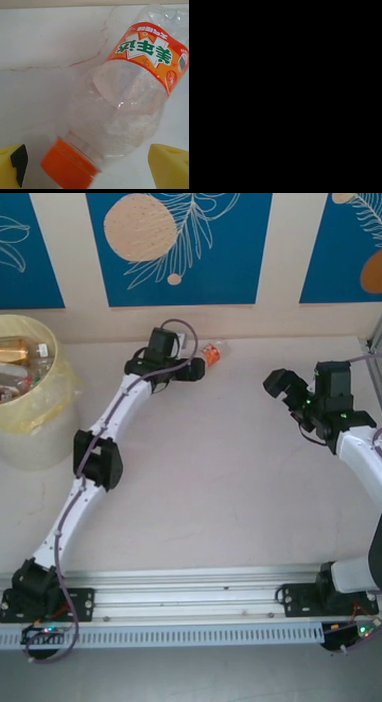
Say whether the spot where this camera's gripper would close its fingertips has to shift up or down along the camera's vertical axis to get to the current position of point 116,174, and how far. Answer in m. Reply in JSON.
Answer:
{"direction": "down", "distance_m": 0.028}

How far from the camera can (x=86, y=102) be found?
8.4 centimetres

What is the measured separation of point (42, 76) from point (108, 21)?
10.1 centimetres

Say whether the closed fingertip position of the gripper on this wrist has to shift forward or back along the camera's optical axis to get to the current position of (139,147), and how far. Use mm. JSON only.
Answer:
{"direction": "forward", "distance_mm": 43}

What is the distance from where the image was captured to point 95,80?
86mm

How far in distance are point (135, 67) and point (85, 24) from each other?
0.308 ft

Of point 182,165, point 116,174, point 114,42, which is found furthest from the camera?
point 114,42

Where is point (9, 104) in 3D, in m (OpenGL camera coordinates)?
(-0.062, -0.008, -0.108)

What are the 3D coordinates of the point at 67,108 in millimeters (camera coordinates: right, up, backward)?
(-22, -11, -124)

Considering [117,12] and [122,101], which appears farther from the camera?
[117,12]

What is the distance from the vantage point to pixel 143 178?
0.13m

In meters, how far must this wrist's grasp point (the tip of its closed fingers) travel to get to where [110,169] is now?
0.04

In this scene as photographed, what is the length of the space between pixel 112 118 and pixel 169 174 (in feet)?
0.12

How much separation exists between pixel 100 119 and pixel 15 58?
8.8cm

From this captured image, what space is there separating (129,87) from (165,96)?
2.7cm

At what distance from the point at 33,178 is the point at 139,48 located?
108 millimetres

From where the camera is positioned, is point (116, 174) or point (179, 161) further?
point (116, 174)

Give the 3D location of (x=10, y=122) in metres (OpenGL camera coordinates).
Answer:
(-0.059, -0.020, -0.105)

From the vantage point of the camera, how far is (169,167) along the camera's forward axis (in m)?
0.07

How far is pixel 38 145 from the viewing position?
10.7cm

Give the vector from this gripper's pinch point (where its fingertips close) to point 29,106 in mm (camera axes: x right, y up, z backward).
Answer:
(-45, 26, -20)

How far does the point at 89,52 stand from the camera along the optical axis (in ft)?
0.49

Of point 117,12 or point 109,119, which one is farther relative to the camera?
point 117,12

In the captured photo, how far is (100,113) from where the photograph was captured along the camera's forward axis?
0.08 meters

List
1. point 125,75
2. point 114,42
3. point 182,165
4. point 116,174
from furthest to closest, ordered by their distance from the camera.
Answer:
1. point 114,42
2. point 116,174
3. point 125,75
4. point 182,165

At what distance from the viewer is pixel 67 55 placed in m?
0.14

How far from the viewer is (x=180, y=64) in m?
0.10
